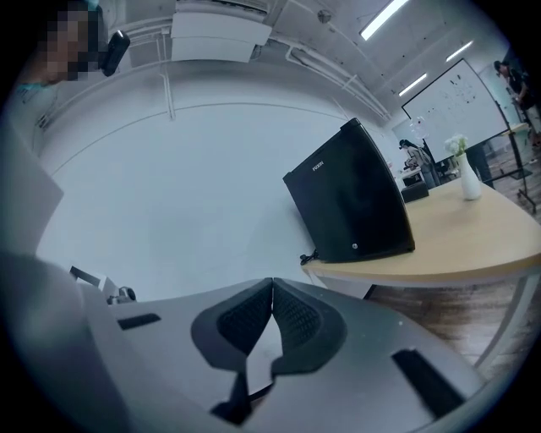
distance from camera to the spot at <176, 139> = 66cm
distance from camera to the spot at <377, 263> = 38cm
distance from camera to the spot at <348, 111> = 211cm
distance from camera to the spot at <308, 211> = 59cm
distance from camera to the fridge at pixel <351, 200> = 42cm
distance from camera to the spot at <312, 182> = 52cm
